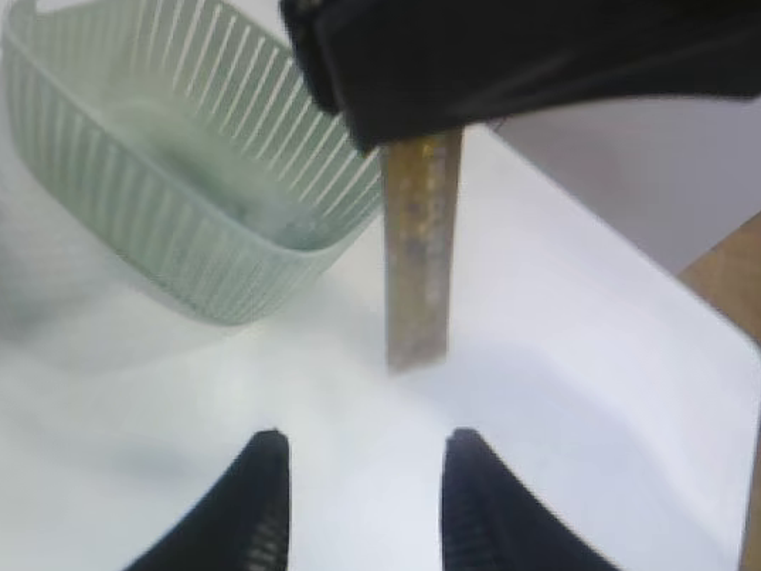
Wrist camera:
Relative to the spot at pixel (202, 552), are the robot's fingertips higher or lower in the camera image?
Higher.

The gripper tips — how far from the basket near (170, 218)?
258 millimetres.

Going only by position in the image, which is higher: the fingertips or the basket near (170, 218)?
The basket near (170, 218).

